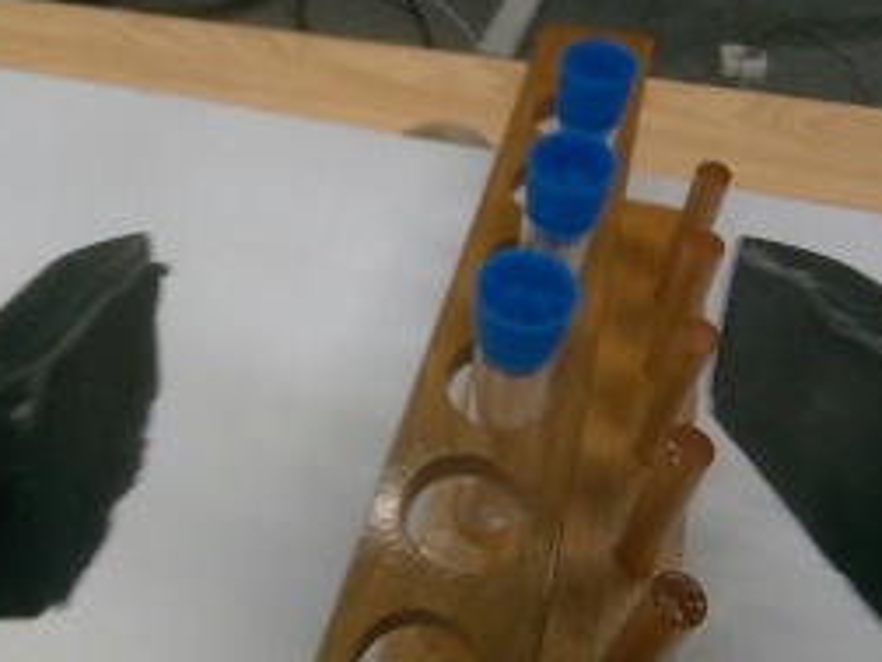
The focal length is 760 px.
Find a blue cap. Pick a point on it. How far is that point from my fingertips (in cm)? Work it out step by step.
Where the fingertips would meet: pixel (419, 284), depth: about 11.2 cm
Blue cap: pixel (526, 285), depth: about 12.9 cm
Forward = object depth - fingertip depth = 12.9 - 11.2 = 1.7 cm
Right of the fingertips: about 2.0 cm
Down from the fingertips: about 0.1 cm
Straight-line distance = sqrt(forward^2 + right^2 + down^2) = sqrt(1.7^2 + 2.0^2 + 0.1^2) = 2.6 cm
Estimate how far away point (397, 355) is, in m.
0.266
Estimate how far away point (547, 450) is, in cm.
14.7
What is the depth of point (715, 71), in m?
1.372
